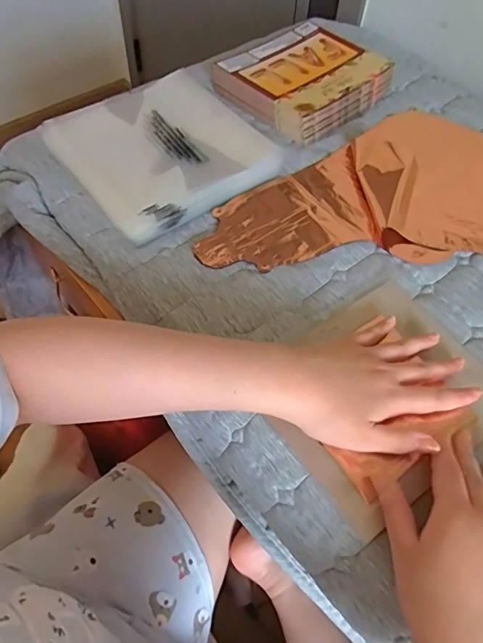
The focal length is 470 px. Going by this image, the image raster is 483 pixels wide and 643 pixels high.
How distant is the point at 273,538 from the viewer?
515mm

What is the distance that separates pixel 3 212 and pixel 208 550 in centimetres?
50.7

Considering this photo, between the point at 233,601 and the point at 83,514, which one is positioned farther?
the point at 233,601

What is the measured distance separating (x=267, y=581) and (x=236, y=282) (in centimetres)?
37.7

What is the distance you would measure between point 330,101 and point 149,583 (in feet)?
2.017

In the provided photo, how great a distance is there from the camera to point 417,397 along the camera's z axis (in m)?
0.377

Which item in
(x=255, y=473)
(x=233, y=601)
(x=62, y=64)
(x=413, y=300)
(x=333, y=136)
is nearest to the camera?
(x=255, y=473)

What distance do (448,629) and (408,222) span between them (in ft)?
1.241

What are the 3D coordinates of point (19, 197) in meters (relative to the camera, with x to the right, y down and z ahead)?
(-0.254, -0.142, 0.535)

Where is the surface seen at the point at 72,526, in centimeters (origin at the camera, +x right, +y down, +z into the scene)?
(-19.3, 23.3, 53.3)

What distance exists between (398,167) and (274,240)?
17.8 cm

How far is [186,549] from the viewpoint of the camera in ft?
1.772

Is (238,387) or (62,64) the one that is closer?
(238,387)

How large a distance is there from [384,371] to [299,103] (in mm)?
383

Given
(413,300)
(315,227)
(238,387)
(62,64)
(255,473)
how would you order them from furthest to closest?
(62,64) → (315,227) → (413,300) → (255,473) → (238,387)

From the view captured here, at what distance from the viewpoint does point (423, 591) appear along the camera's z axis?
11.67 inches

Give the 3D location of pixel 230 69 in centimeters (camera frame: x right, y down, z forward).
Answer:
(-1.4, -34.1, 63.0)

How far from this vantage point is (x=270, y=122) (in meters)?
0.608

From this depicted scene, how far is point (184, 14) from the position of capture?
178.0cm

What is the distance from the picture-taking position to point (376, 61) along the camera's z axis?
2.149ft

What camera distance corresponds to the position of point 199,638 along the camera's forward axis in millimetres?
535

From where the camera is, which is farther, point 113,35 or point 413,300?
point 113,35

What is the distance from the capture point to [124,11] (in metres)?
1.740
